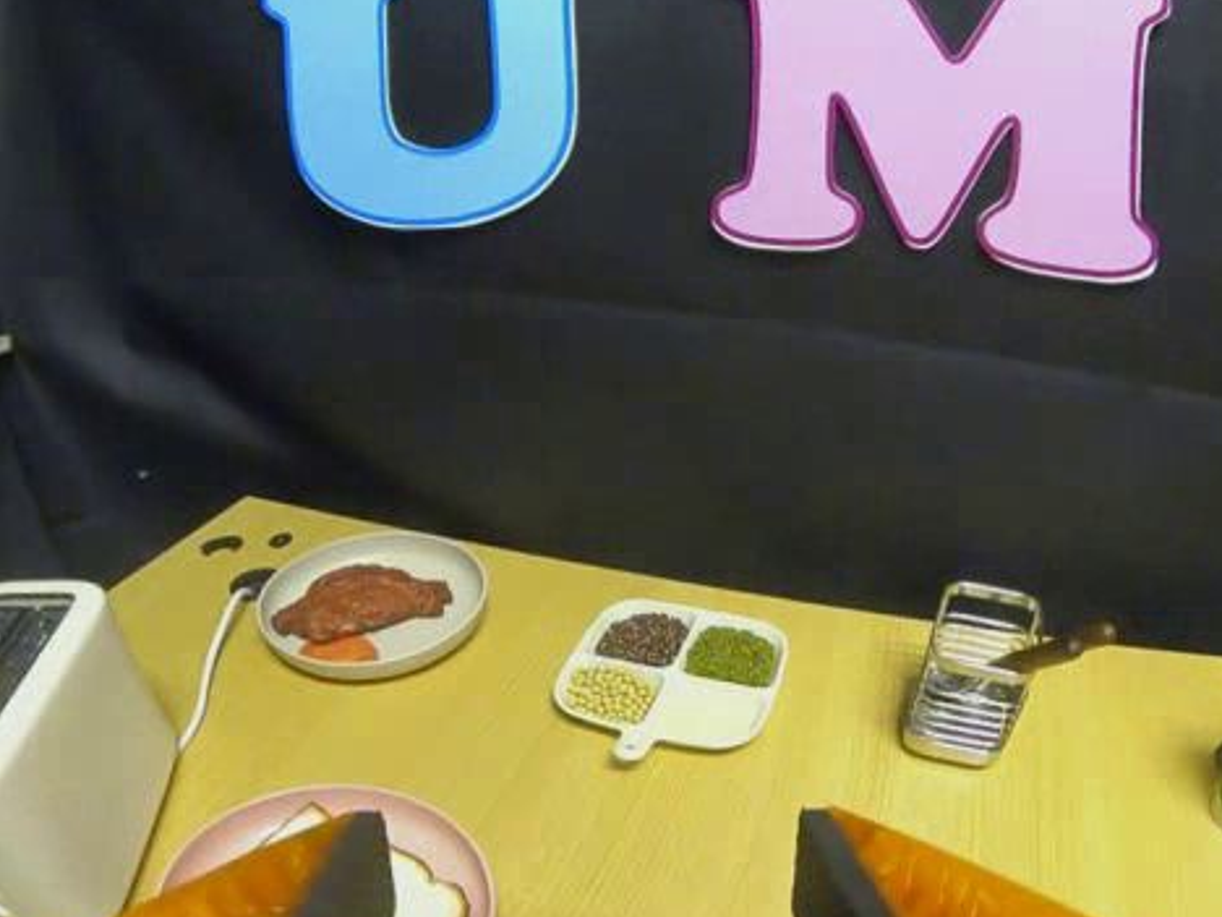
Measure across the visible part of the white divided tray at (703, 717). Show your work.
Actual size ~ 15.7 cm
Opposite edges: (562, 663), (772, 707)
Size in the image = sqrt((772 - 562)**2 + (707 - 663)**2) = 215 px
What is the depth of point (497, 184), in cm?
66.1
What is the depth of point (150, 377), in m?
0.921
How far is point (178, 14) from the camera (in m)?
0.664
